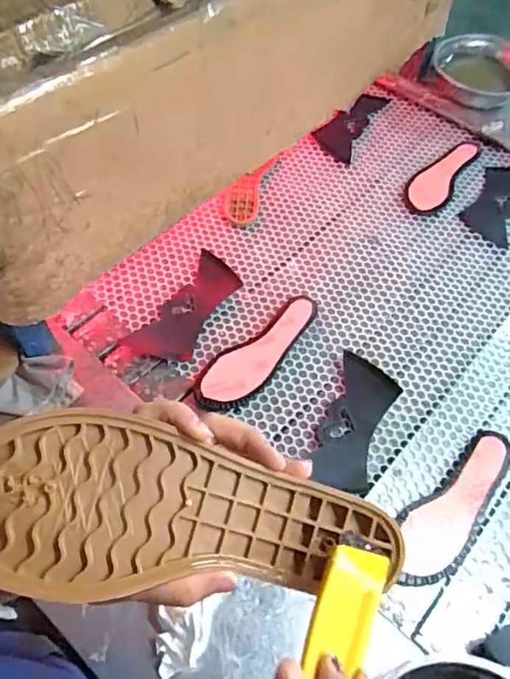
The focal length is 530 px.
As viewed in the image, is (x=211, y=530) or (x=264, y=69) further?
(x=264, y=69)

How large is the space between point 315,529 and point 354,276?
620 mm

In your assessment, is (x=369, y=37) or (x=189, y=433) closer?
(x=189, y=433)

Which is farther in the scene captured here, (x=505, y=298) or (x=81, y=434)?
(x=505, y=298)

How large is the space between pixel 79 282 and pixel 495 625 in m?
0.616

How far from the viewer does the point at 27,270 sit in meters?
0.577

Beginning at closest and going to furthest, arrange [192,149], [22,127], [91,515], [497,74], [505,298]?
1. [91,515]
2. [22,127]
3. [192,149]
4. [505,298]
5. [497,74]

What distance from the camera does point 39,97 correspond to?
473mm

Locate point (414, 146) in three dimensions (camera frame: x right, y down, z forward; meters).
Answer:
(0.311, -0.376, 1.041)

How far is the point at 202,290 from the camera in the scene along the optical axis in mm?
833

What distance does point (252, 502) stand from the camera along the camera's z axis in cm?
29.5

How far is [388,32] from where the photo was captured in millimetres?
800

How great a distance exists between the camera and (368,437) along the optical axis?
0.707 meters

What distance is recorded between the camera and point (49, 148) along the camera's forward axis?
20.08 inches

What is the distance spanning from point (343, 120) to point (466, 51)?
1.003 feet

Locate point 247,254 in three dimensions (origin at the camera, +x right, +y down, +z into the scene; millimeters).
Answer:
(-13, -142, 889)

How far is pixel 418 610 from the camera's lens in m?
0.605

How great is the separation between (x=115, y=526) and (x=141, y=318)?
0.566 meters

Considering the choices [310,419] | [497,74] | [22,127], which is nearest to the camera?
[22,127]

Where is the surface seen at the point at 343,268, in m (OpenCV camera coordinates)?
(0.147, -0.117, 0.881)

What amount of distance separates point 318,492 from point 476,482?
17.66 inches

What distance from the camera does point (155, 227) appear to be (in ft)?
2.270

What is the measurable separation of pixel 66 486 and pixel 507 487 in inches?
23.86
